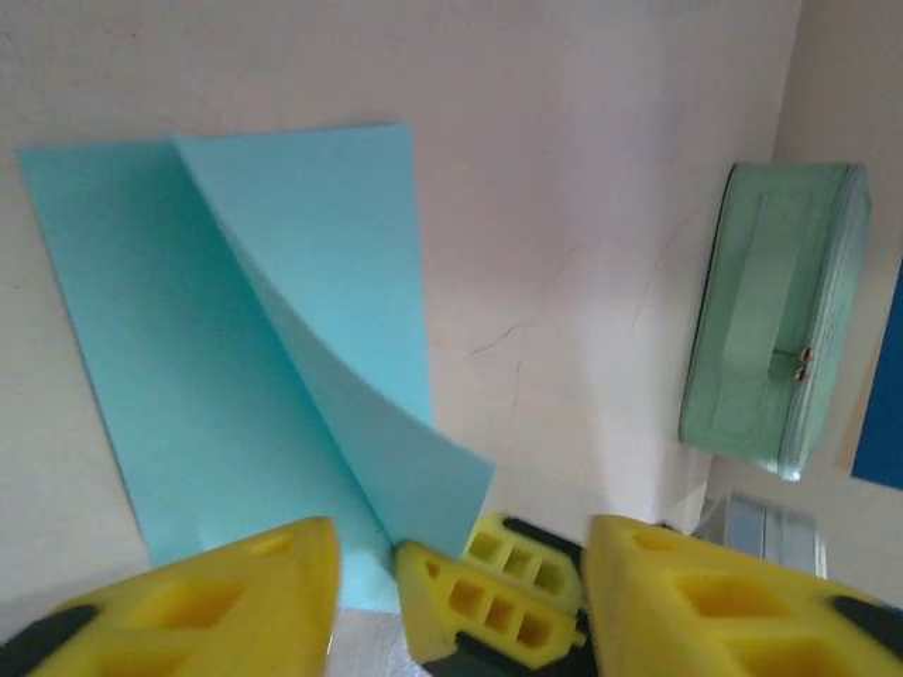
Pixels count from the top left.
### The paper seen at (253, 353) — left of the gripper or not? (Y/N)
Y

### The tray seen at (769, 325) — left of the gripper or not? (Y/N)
N

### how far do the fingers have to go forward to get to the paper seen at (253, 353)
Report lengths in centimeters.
about 5.7 centimeters

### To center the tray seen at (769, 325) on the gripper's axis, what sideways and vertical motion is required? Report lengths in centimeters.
23.5 centimeters right; 9.9 centimeters down

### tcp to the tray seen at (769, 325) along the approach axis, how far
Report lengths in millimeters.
about 310 millimeters

